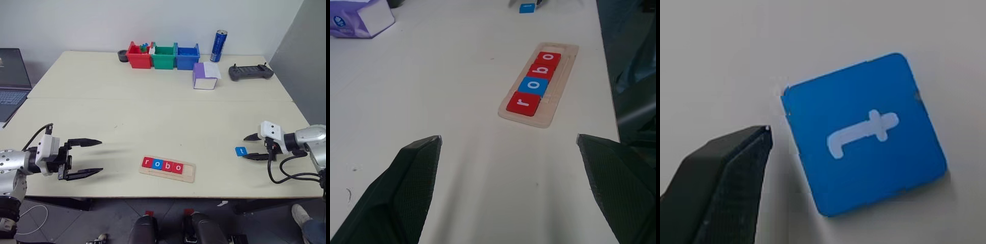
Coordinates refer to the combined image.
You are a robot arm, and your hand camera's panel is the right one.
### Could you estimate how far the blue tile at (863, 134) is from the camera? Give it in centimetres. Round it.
about 10 centimetres

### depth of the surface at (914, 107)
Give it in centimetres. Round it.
about 10 centimetres

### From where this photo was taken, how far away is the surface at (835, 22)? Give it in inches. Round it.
about 5 inches

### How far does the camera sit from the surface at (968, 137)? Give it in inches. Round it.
about 4 inches

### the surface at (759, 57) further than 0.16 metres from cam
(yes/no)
no

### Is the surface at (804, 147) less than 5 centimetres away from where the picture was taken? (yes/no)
no

